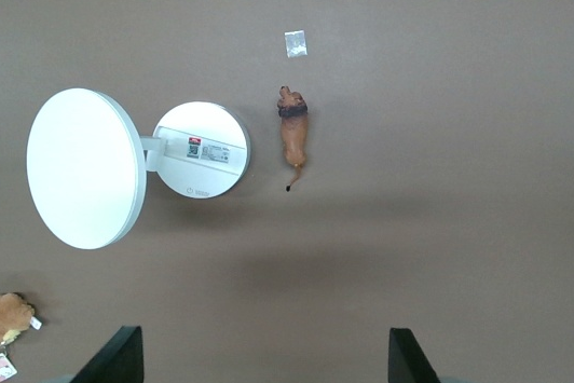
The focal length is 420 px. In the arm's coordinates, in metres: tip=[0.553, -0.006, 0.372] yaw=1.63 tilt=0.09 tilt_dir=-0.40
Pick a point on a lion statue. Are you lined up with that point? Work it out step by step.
Lion statue: pixel (294, 132)
Spot straight below the gripper: (297, 177)
Error right in the image ≈ -0.002 m
Error up in the image ≈ 0.060 m
Image right, in the arm's axes = (cos(yaw), sin(yaw)) = (cos(1.63), sin(1.63)) = (-0.059, 0.998)
Image up, in the arm's axes = (-sin(yaw), cos(yaw)) = (-0.998, -0.059)
Move = error right × image right + error up × image up = -0.002 × (-0.059, 0.998) + 0.060 × (-0.998, -0.059) = (-0.060, -0.006) m
New position = tip + move = (0.553, -0.006) + (-0.060, -0.006) = (0.493, -0.012) m
Distance to move = √((-0.060)² + (-0.006)²) = 0.060 m
Lined up (within 0.02 m)? 0.060 ≥ 0.02, so no
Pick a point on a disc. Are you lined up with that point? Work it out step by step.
Disc: pixel (203, 149)
Spot straight below the gripper: (297, 177)
Error right in the image ≈ -0.114 m
Error up in the image ≈ 0.040 m
Image right, in the arm's axes = (cos(yaw), sin(yaw)) = (cos(1.63), sin(1.63)) = (-0.059, 0.998)
Image up, in the arm's axes = (-sin(yaw), cos(yaw)) = (-0.998, -0.059)
Move = error right × image right + error up × image up = -0.114 × (-0.059, 0.998) + 0.040 × (-0.998, -0.059) = (-0.033, -0.116) m
New position = tip + move = (0.553, -0.006) + (-0.033, -0.116) = (0.520, -0.122) m
Distance to move = √((-0.033)² + (-0.116)²) = 0.121 m
Lined up (within 0.02 m)? 0.121 ≥ 0.02, so no
